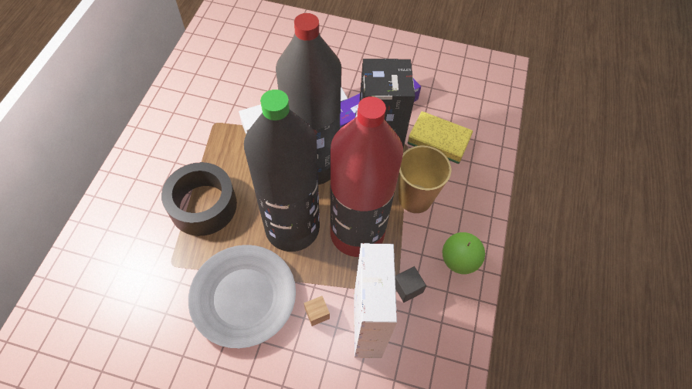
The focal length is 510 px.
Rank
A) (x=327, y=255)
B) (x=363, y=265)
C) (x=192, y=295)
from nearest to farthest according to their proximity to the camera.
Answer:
(x=363, y=265)
(x=192, y=295)
(x=327, y=255)

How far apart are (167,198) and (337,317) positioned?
317 millimetres

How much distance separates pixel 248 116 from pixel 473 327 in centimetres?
50.2

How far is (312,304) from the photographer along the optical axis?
2.384ft

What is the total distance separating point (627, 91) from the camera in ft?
7.28

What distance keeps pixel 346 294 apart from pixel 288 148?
0.28 m

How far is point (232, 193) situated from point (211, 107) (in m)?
0.22

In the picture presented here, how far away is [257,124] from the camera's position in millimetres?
578

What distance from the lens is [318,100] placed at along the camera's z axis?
0.67m

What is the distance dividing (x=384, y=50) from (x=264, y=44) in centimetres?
24.0

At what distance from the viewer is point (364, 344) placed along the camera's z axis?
2.129ft

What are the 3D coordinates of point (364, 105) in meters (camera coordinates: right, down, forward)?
(0.020, -0.096, 0.547)

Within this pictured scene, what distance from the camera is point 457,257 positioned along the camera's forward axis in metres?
0.74

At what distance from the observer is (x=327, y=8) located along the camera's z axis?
2421mm

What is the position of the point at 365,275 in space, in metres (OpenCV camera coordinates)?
(0.023, 0.094, 0.583)

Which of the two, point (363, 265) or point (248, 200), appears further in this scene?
point (248, 200)

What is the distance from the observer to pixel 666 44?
2.37 meters

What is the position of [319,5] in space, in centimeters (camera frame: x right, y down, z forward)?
(-12.7, -90.3, 243.0)

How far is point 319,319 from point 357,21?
632 millimetres

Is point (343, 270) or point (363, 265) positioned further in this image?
point (343, 270)

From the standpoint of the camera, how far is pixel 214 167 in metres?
0.81

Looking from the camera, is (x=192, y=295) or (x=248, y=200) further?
(x=248, y=200)

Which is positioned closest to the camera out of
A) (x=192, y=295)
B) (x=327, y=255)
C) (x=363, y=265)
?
(x=363, y=265)
